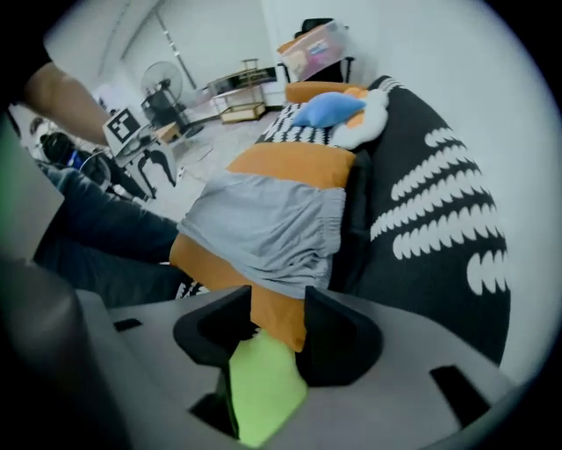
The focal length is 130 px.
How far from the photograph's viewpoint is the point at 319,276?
0.18 meters

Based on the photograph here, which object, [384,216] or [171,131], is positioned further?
[171,131]

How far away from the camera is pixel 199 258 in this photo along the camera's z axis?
253 mm

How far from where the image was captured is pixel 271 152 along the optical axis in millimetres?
377

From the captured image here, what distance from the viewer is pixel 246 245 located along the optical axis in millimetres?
217

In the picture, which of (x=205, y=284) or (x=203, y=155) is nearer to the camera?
(x=205, y=284)

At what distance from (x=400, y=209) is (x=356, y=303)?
0.876 feet

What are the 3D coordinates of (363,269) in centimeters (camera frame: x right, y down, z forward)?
(20.2, 11.4, 28.6)

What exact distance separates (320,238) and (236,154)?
1.38 m

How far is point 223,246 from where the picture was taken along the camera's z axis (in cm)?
22.9

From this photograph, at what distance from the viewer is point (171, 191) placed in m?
1.17

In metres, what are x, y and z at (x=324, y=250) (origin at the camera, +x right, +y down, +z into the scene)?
(0.065, 0.040, 0.189)

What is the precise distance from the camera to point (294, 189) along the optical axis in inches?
9.55

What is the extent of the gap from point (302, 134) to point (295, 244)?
0.58 meters

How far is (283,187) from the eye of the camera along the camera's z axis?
0.25m

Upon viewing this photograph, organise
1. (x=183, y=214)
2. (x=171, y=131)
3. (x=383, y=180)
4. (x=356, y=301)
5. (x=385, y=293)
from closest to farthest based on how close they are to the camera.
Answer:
(x=356, y=301) → (x=385, y=293) → (x=383, y=180) → (x=183, y=214) → (x=171, y=131)

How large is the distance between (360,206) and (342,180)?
0.12 m

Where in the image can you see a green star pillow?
(260, 387)
